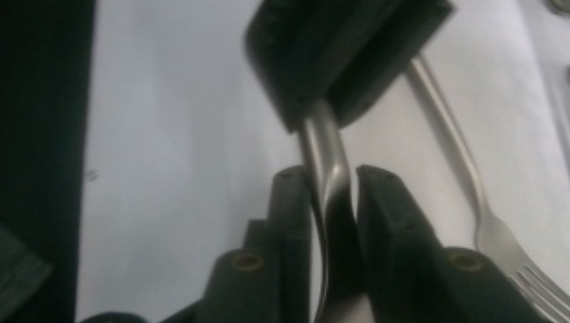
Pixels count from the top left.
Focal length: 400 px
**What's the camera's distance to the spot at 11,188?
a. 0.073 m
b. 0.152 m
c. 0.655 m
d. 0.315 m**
b

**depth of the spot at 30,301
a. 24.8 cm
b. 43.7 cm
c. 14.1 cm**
c

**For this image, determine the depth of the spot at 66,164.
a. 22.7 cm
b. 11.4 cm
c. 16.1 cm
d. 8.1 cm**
c

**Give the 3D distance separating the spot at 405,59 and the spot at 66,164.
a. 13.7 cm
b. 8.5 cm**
a

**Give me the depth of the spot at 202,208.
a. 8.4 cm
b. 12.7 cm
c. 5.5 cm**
b

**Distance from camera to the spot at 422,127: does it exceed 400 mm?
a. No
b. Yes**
a

